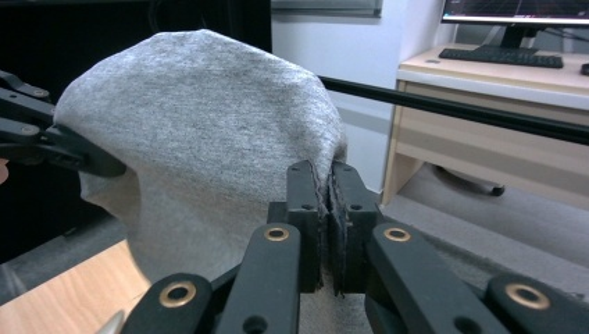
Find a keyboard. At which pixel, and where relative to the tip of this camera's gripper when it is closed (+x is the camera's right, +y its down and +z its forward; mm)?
[500,56], offset (855, -467, 1138)

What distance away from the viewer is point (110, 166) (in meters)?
0.176

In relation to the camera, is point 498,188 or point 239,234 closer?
point 239,234

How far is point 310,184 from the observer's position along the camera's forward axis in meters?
0.089

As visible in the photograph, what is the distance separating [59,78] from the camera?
1.192m

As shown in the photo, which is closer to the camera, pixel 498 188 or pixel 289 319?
pixel 289 319

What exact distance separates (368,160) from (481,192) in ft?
2.275

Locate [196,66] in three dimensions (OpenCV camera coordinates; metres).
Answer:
(-0.041, -0.043, 0.128)

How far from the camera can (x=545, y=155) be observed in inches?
42.02

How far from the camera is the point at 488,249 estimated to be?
131.2 cm

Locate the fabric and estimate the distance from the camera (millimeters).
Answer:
(209, 139), 122 millimeters

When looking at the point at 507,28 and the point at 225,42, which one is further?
the point at 507,28

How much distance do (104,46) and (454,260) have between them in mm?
1742

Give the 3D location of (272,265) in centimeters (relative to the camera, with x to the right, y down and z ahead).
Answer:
(-0.4, 1.9, 5.9)

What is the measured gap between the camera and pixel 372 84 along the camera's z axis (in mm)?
1348

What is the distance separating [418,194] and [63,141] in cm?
172.5

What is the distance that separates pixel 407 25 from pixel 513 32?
0.533m

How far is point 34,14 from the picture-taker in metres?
1.073

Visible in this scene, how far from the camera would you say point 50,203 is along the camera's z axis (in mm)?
1393
